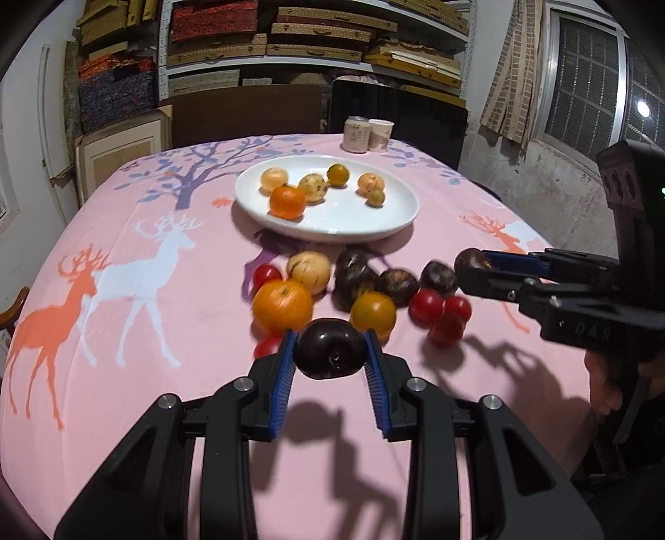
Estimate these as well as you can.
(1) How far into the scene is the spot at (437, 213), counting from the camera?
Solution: Roughly 15.5 in from the viewpoint.
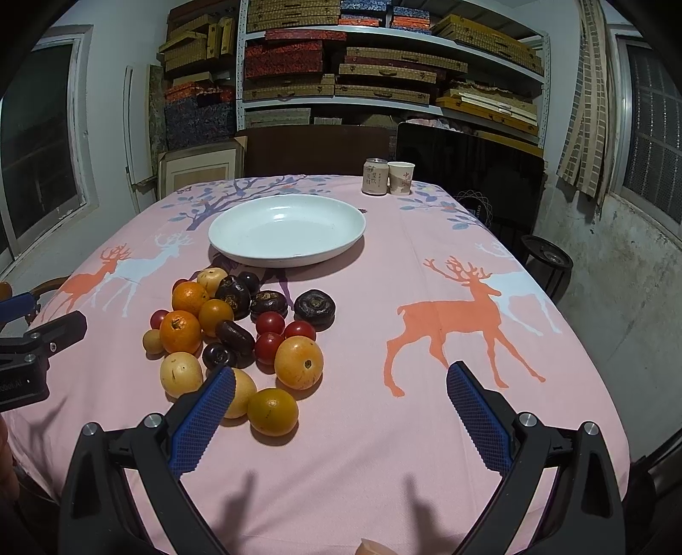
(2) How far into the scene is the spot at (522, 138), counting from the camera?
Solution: Roughly 46.2 in from the viewpoint.
